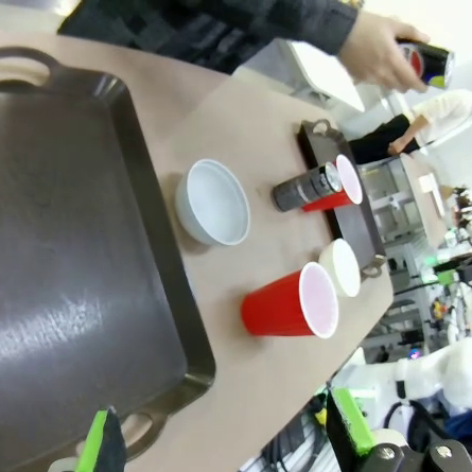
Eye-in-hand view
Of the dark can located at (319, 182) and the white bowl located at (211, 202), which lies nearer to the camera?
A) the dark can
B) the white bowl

B

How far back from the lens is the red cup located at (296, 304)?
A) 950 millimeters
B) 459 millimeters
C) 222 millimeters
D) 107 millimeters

B

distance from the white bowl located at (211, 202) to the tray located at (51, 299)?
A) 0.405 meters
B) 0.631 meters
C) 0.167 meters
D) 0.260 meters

D

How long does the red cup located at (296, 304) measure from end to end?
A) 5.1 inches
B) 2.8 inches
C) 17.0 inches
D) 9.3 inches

A

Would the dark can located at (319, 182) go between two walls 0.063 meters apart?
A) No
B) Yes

B

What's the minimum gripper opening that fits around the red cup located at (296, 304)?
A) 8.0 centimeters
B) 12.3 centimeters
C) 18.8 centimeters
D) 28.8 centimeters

A

